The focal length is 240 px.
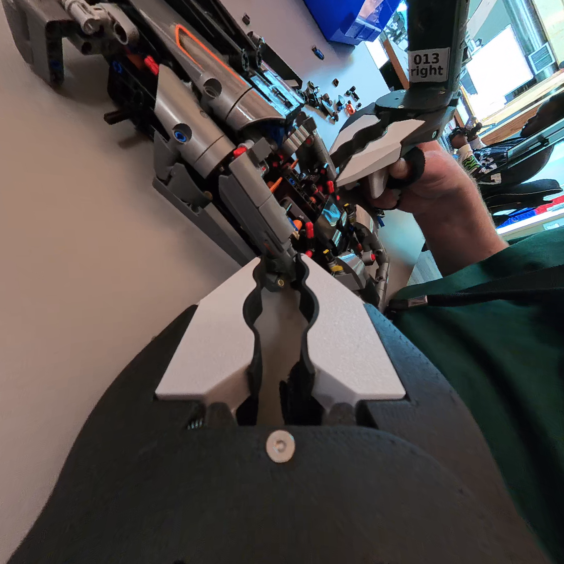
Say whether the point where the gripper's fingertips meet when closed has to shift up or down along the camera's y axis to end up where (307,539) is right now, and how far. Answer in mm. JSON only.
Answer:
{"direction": "down", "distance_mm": 57}

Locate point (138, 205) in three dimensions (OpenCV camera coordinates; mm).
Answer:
(-80, -43, 132)

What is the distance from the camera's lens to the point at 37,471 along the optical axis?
83 mm

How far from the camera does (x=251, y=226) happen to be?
0.423 ft

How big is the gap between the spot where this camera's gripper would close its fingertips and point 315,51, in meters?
0.399

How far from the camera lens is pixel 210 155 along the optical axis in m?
0.114

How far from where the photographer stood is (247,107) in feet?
0.386

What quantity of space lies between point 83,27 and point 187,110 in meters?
0.049

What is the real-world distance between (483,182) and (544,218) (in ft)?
9.302

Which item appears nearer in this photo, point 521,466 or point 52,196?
point 52,196

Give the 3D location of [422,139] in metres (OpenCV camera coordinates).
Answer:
(0.126, -0.127, 0.212)

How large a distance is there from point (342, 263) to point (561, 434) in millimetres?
168

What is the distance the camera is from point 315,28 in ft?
1.315

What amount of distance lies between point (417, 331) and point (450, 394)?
0.201 m

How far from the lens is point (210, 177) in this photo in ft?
0.420

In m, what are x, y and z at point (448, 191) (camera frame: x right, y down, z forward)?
(0.201, -0.108, 0.284)

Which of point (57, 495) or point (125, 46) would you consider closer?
point (57, 495)

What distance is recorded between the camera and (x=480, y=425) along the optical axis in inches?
6.76

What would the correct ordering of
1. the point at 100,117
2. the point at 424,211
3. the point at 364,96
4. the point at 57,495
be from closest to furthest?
the point at 57,495
the point at 100,117
the point at 424,211
the point at 364,96

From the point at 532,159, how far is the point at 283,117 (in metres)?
2.055

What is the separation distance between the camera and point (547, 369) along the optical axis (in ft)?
0.559

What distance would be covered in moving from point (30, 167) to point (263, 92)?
11.6 cm

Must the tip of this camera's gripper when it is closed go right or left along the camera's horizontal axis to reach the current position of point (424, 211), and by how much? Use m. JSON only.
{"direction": "right", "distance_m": 0.194}

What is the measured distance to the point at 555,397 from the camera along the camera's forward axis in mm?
157

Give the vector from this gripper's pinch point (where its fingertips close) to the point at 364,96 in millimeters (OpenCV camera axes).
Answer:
(159, -343, 307)

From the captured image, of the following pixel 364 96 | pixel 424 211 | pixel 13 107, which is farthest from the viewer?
pixel 364 96
